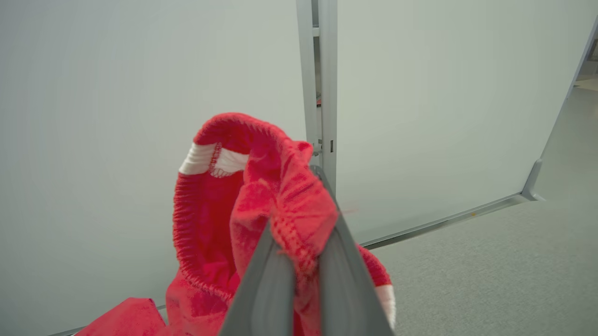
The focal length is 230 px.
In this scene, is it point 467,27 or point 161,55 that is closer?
point 161,55

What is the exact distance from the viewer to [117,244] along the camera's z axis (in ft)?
1.770

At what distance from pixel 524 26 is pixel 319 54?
0.634m

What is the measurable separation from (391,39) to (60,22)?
25.14 inches

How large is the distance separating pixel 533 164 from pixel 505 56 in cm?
56.7

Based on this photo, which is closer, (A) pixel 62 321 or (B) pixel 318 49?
(B) pixel 318 49

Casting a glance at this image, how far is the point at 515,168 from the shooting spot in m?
0.879

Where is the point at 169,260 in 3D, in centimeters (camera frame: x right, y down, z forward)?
(-35.0, 27.1, 59.9)

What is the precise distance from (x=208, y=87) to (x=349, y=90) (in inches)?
12.56

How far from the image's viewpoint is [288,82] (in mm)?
497

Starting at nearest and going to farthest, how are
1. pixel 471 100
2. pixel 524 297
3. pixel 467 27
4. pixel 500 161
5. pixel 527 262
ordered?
pixel 524 297 < pixel 527 262 < pixel 467 27 < pixel 471 100 < pixel 500 161

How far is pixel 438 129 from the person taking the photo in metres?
0.677

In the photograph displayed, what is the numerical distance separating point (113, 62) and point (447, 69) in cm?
76.5

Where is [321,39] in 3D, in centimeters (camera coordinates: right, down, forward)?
(4.7, -26.3, 49.1)

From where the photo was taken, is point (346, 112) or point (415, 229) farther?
point (415, 229)

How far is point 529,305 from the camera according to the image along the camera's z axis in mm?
319

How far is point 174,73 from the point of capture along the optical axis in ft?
1.401

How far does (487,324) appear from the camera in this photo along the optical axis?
0.995 feet

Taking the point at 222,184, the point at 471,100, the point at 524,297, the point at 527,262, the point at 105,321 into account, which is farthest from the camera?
the point at 471,100

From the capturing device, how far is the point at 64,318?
579 mm

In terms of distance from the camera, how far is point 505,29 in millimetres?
604

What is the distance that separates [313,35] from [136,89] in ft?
1.212

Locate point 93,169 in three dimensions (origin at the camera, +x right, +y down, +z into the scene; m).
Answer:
(-0.430, 0.019, 0.456)
